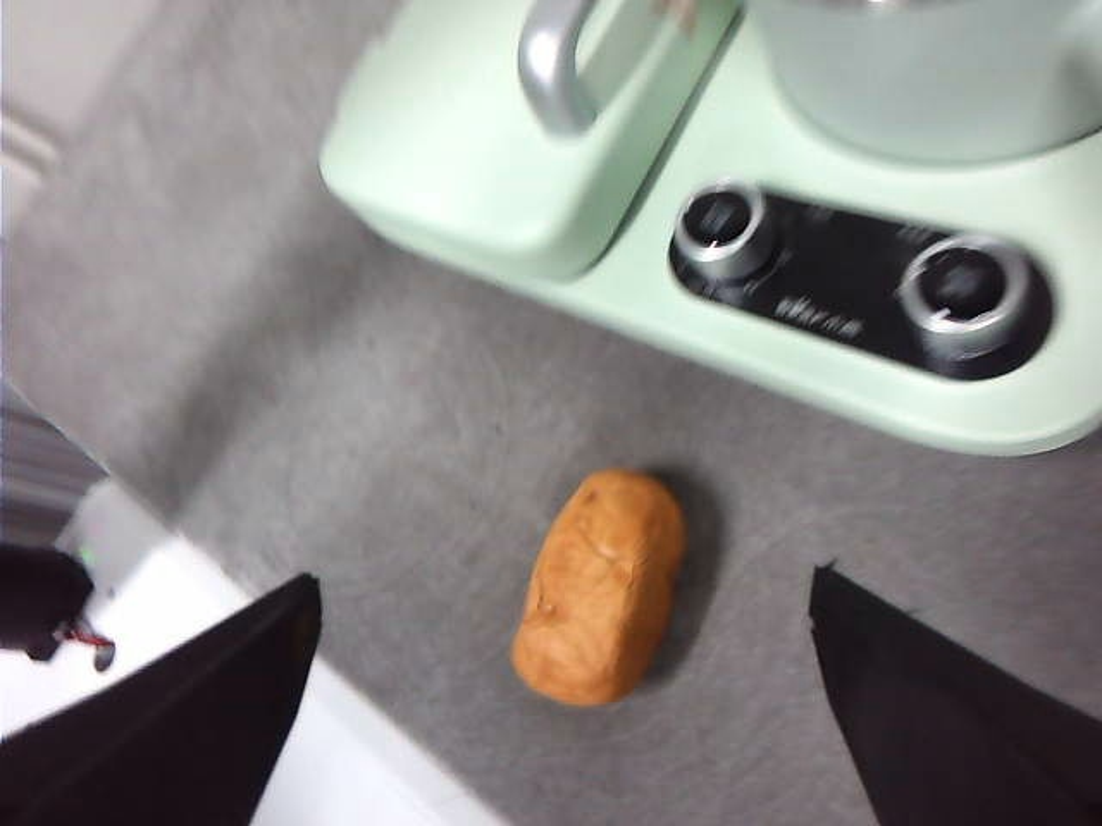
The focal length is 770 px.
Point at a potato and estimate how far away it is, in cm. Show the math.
Pixel: (601, 587)
Opposite edges: (570, 704), (635, 470)
Size in pixels = √((635 - 570)² + (704 - 470)²) = 243 px
Physical size ≈ 9.2 cm
Depth = focal length × physical size / size in pixels = 770 × 9.2 / 243 = 29.2 cm
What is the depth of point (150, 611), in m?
0.456
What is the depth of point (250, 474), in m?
0.455
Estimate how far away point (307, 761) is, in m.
0.373
